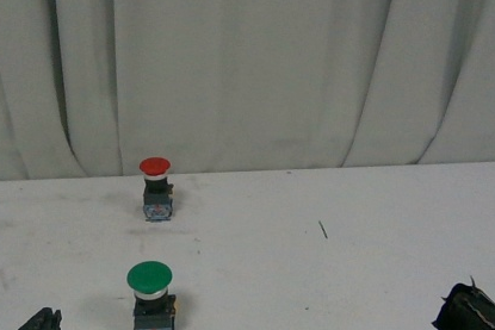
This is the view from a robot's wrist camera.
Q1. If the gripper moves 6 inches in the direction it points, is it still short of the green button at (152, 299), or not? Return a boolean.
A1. True

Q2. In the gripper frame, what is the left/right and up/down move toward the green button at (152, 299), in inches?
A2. Left: 1.8 inches / down: 7.9 inches.

